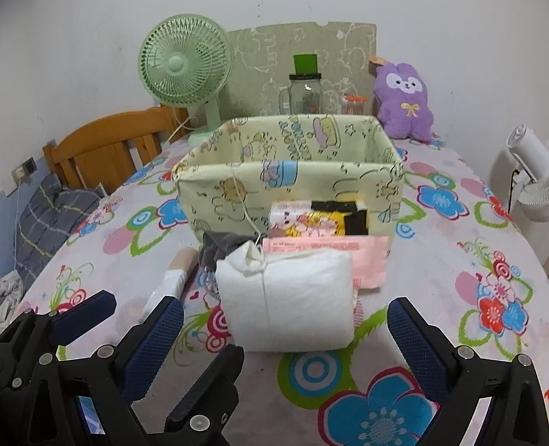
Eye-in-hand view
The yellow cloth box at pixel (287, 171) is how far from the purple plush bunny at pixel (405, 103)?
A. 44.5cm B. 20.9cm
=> A
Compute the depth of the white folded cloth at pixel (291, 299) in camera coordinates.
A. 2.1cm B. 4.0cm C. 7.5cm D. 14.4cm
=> D
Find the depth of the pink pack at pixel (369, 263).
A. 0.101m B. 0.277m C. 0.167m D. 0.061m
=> C
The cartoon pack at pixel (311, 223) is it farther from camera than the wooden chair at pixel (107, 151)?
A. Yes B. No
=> B
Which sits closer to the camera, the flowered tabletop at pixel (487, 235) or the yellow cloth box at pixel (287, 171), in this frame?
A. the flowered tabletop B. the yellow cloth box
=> B
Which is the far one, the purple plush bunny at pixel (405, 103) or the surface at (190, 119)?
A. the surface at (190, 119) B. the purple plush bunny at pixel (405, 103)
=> A
